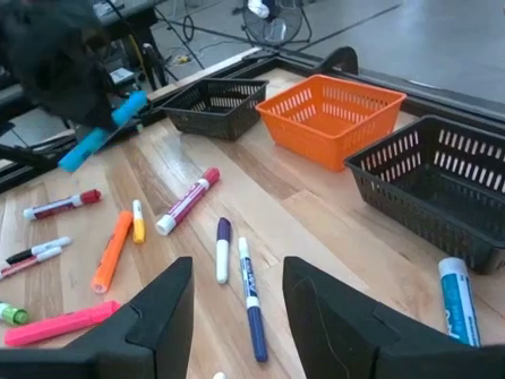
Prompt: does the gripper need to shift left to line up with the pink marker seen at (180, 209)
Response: yes

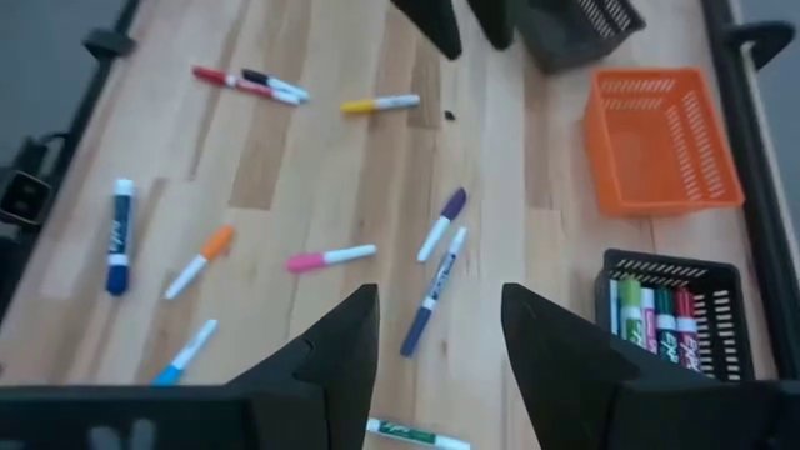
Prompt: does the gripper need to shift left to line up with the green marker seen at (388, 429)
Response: yes

